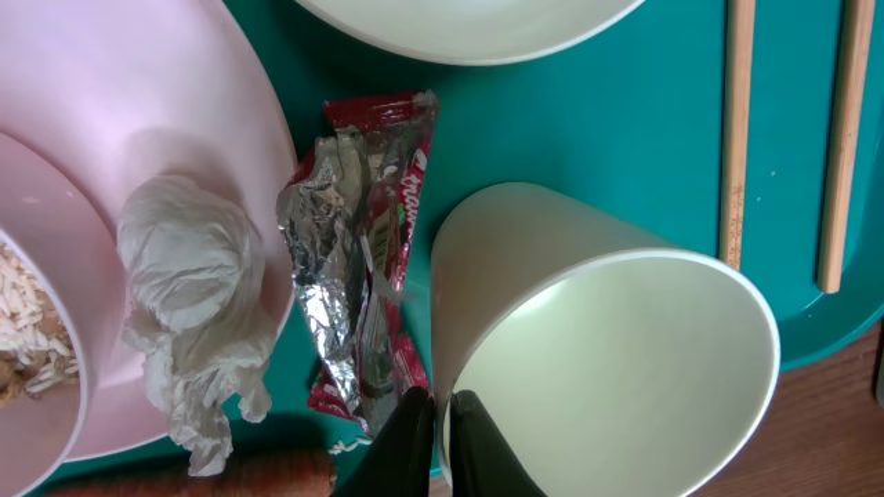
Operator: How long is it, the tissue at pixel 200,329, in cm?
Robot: 9.1 cm
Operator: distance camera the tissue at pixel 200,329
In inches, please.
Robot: 5.1 in
